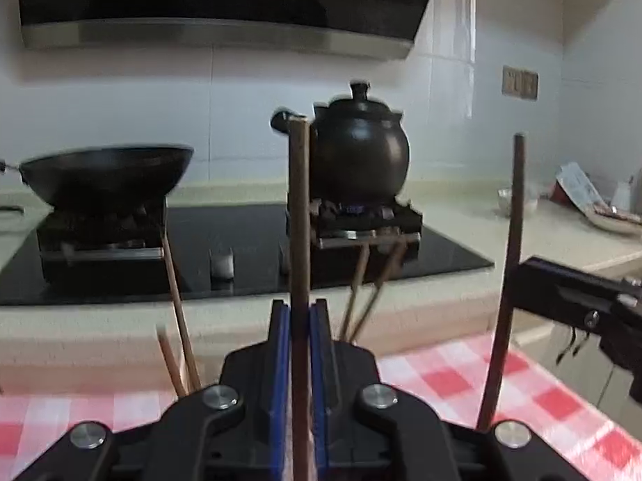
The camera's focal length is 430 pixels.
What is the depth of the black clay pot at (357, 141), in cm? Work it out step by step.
Actual size ≈ 23.1 cm
Edge pixels: (359, 81), (359, 205)
Apparent size = 205 − 81 = 124 px
Distance = focal length × actual size / apparent size = 430 × 23.1 / 124 = 80.1 cm
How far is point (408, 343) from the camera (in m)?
0.584
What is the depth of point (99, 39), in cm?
78.5
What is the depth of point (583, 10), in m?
1.149
